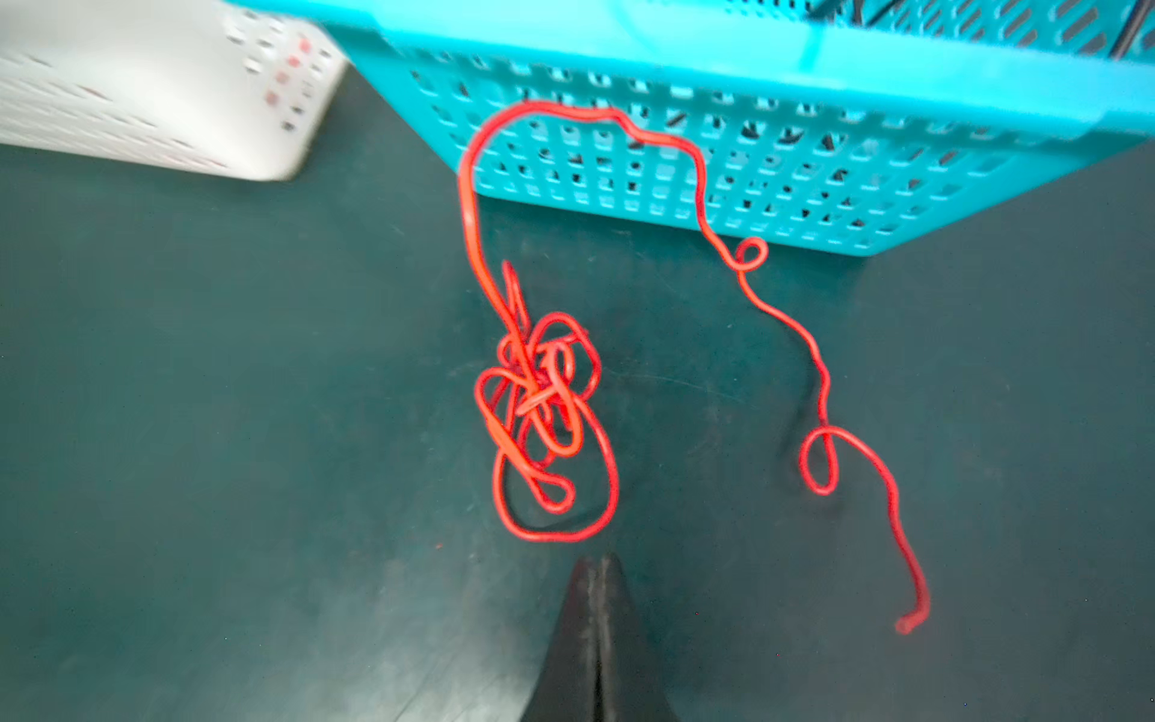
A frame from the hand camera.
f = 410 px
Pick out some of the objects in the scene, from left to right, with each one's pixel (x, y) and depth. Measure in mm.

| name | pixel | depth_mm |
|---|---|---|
| red wire | [533, 405] | 148 |
| turquoise plastic basket | [834, 136] | 115 |

